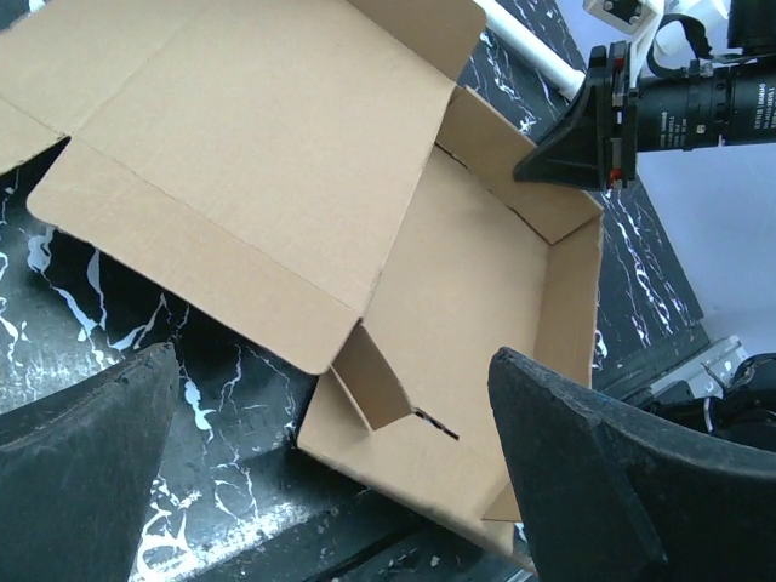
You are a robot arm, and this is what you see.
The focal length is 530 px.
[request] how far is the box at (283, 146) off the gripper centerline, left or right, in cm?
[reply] Approximately 3.3 cm left.
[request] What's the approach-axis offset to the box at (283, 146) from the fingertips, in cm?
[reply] The box at (283, 146) is 19.8 cm ahead.
